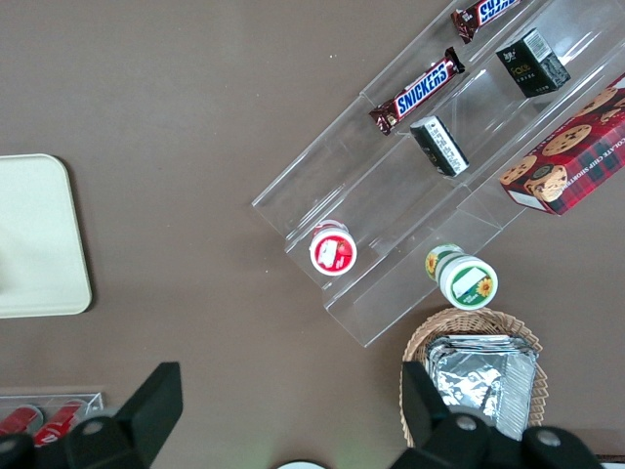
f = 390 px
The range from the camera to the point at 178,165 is 58 centimeters.
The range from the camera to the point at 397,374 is 67 centimeters.
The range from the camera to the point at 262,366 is 66 centimeters.
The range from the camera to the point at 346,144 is 58 centimeters.
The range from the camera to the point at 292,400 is 68 centimeters.
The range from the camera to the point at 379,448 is 70 centimeters.
